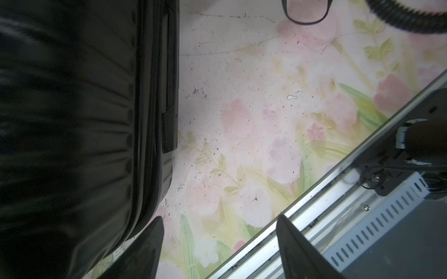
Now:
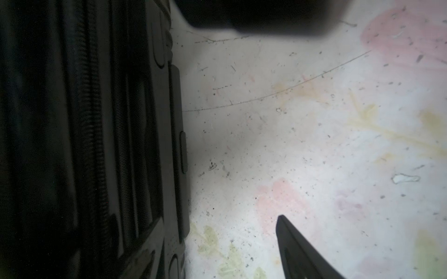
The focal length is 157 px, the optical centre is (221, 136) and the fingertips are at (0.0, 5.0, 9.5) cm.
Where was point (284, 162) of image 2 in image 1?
[238, 89]
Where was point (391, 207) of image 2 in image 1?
[286, 111]
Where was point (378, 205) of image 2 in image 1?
[281, 110]
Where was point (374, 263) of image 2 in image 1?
[279, 141]
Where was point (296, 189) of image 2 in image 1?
[244, 104]
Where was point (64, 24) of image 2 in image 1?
out of view
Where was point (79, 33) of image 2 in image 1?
out of view
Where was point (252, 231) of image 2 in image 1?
[218, 131]
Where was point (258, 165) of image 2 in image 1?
[224, 90]
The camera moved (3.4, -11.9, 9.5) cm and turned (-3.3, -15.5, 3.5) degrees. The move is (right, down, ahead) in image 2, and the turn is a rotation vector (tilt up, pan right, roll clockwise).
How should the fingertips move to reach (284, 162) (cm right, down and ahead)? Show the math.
Same point in image 1: (238, 89)
Lens distortion: small
With the camera's turn undone = (238, 89) rotated by (3.3, 15.5, -3.5) degrees = (281, 73)
Shift in y = 73 − 162 = -89 px
Pixels from centre = 73 − 136 = -63 px
Depth = (focal length × move down − pixels from centre × move ahead) ÷ shift = (157 × (-11.9) − (-63) × 9.5) ÷ (-89) = (-1868.3 − (-598.5)) ÷ (-89) = -1269.8 ÷ (-89) = 14.3 cm
Right of the camera = (x − centre x) × depth ÷ focal length = (284 − 221) × 14.3 ÷ 157 = 5.7 cm
Down from the camera = (y − centre y) × depth ÷ focal length = (162 − 136) × 14.3 ÷ 157 = 2.4 cm
Offset = (right, down, depth) − fingertips = (5.7, 2.4, 14.3) − (0.0, 5.0, 9.5) = (5.7, -2.6, 4.8) cm
Would closing now pinch that exact spot? no
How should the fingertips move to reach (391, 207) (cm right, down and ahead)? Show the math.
Same point in image 1: (286, 111)
Lens distortion: small
With the camera's turn undone = (286, 111) rotated by (3.3, 15.5, -3.5) degrees = (343, 90)
Shift in y = 90 − 207 = -117 px
Pixels from centre = 90 − 136 = -46 px
Depth = (focal length × move down − pixels from centre × move ahead) ÷ shift = (157 × (-11.9) − (-46) × 9.5) ÷ (-117) = (-1868.3 − (-437)) ÷ (-117) = -1431.3 ÷ (-117) = 12.2 cm
Right of the camera ≈ 13.3 cm
Down from the camera ≈ 5.2 cm
Offset = (right, down, depth) − fingertips = (13.3, 5.2, 12.2) − (0.0, 5.0, 9.5) = (13.3, 0.2, 2.7) cm
Would closing now pinch that exact spot? no
